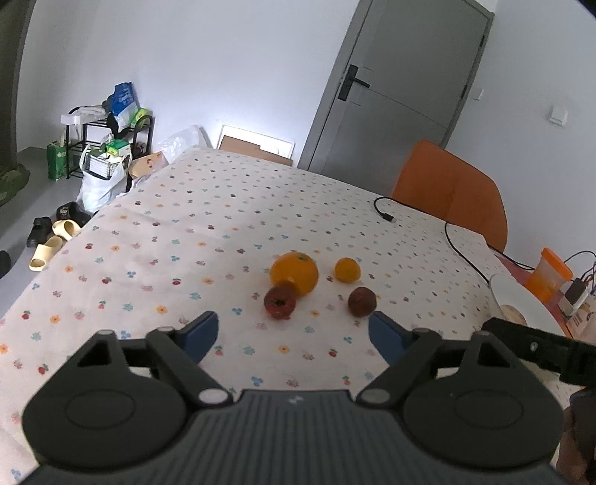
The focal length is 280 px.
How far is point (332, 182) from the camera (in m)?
0.519
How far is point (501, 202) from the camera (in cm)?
73.6
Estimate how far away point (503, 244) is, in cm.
72.4
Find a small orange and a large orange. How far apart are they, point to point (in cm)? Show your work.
Small orange: pixel (346, 268), depth ≈ 26.6 cm
Large orange: pixel (297, 268), depth ≈ 21.7 cm
Difference in the image plane ≈ 4.8 cm
Depth difference = 26.6 - 21.7 = 4.9 cm
Total distance = √(difference in the image plane² + depth difference²) = √(4.8² + 4.9²) = 6.9 cm
